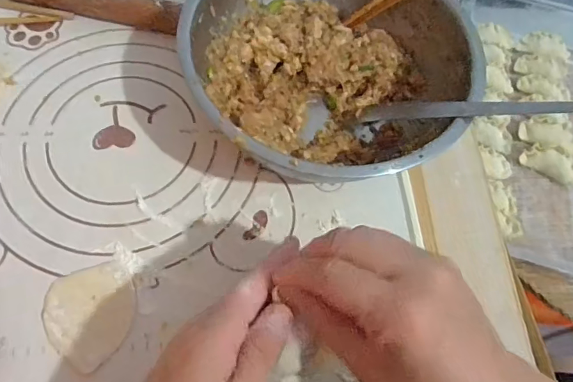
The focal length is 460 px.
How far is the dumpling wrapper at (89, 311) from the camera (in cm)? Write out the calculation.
Opposite edges: (90, 267), (90, 374)
Actual size ≈ 7.3 cm
Apparent size = 374 - 267 = 107 px
Depth = focal length · actual size / apparent size = 460 · 7.3 / 107 = 31.4 cm
